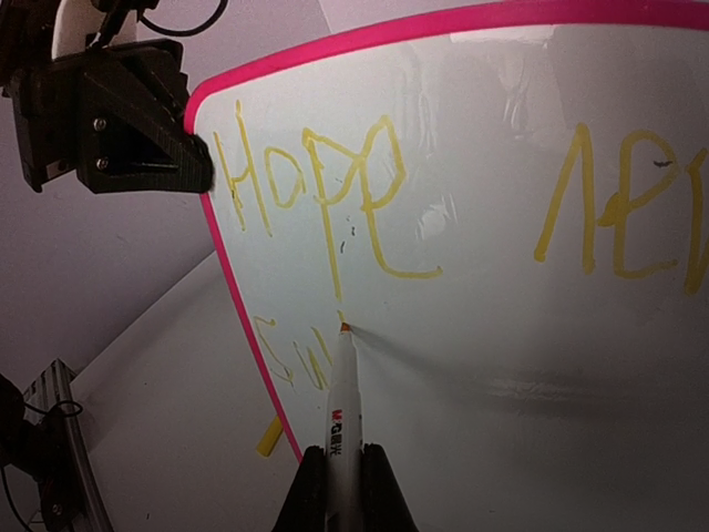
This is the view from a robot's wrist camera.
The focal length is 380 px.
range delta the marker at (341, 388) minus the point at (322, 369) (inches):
-2.2
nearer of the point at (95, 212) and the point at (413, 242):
point at (413, 242)
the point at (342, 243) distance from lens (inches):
5.2
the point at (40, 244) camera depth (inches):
17.1
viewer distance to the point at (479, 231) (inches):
4.0
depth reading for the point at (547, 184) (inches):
3.3
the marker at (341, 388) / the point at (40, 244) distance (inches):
21.7
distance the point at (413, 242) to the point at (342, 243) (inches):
1.1
